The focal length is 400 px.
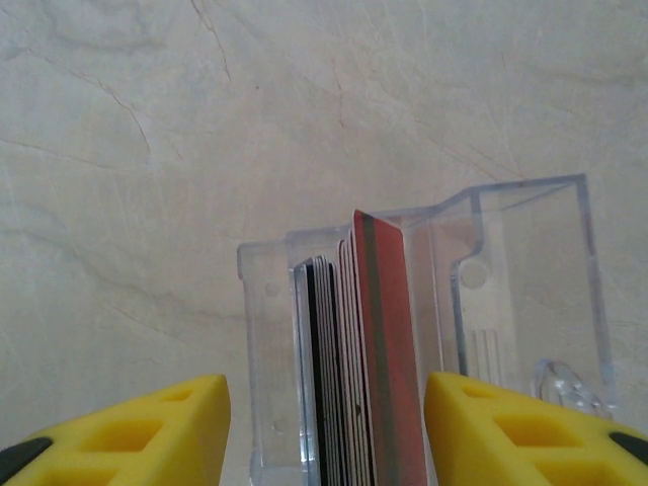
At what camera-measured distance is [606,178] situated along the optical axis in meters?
0.173

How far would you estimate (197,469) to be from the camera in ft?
0.237

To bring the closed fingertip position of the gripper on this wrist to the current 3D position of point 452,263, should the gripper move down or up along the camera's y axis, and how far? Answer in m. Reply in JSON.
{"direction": "up", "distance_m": 0.026}

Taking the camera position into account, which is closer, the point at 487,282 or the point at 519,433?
the point at 519,433

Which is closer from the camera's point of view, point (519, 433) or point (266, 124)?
point (519, 433)

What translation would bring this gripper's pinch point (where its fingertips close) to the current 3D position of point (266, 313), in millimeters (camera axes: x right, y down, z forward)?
(-26, -3, 93)

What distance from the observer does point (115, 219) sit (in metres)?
0.199

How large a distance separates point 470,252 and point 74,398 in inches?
7.94

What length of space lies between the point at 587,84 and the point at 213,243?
0.187 m

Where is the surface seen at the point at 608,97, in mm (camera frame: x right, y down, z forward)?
(129, -66, 176)

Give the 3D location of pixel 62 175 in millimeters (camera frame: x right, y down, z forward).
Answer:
(-133, -36, 205)

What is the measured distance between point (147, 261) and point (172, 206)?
0.099ft

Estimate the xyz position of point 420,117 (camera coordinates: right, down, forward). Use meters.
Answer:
(0.047, -0.059, 0.185)

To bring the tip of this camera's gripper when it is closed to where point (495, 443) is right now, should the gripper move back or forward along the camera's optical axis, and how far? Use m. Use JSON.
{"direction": "back", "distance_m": 0.033}

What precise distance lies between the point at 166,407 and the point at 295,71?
16.8cm

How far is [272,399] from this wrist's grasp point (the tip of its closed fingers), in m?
0.099

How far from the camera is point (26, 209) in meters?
0.205

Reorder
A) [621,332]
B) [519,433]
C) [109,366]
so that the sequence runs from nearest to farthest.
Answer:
[519,433], [621,332], [109,366]

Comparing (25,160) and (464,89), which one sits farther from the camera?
(25,160)

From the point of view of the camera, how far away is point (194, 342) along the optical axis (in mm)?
189

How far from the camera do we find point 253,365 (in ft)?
0.606

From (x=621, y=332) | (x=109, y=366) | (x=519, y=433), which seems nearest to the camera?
(x=519, y=433)

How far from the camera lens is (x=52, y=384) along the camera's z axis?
0.195 metres

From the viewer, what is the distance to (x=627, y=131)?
17.4 cm

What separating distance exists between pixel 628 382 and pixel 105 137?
26.8cm

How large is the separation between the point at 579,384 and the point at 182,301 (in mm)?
181

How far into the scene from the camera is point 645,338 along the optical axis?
16.6cm
